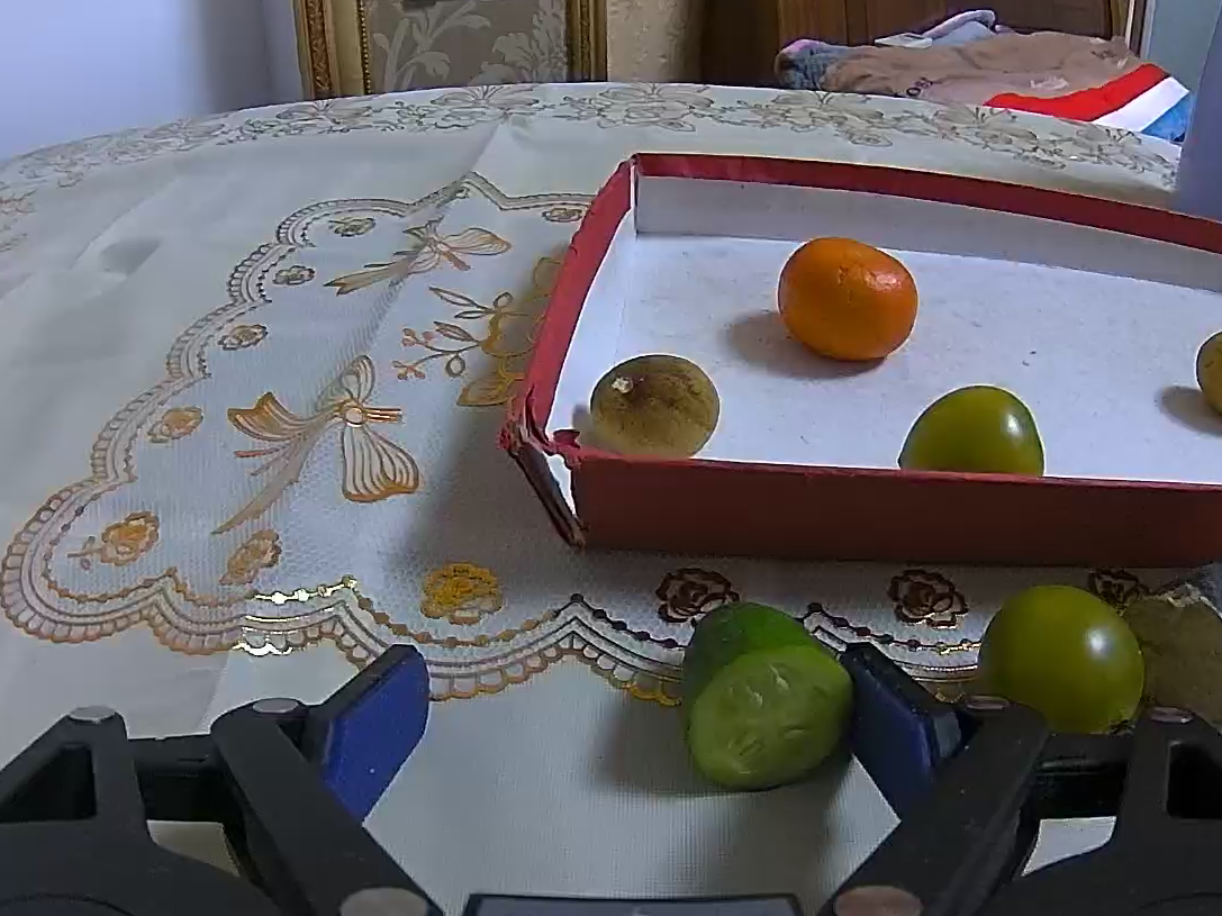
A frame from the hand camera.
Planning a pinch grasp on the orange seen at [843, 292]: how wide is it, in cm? 4.3 centimeters, roughly.
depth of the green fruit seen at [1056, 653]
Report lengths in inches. Estimated at 5.4 inches.
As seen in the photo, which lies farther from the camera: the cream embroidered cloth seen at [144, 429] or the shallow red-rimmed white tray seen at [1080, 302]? I think the shallow red-rimmed white tray.
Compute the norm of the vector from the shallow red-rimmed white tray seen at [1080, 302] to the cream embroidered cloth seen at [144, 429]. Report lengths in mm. They're about 344 millimeters apart.
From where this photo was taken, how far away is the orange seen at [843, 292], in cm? 24.5 centimeters or so.
